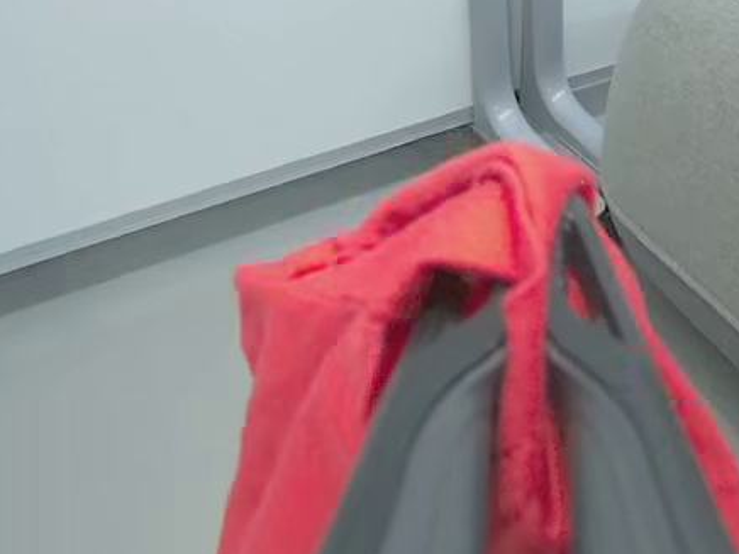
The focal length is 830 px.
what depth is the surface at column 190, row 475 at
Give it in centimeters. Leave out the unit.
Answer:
67.2
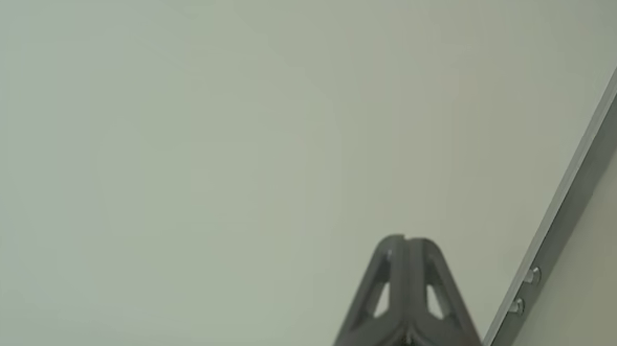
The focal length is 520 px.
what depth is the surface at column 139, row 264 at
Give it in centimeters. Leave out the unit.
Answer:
95.0
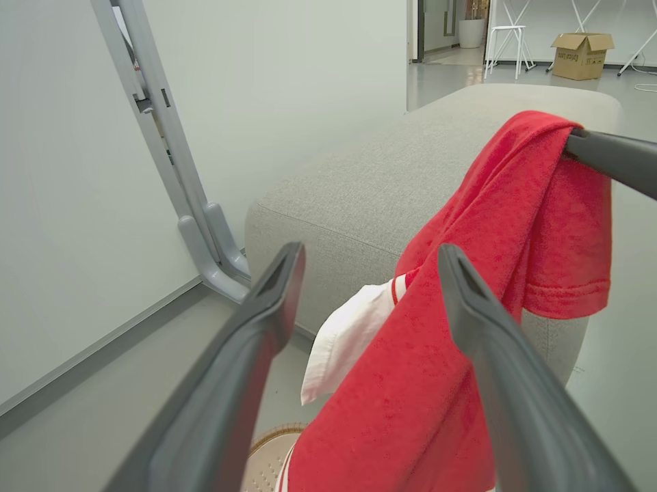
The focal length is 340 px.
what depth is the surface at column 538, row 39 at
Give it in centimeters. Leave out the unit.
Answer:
286.0
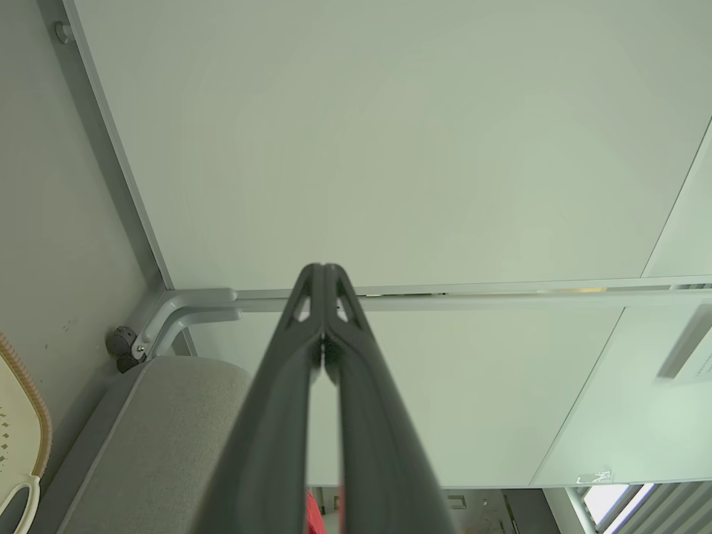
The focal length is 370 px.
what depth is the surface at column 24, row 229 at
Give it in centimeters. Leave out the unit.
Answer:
51.3
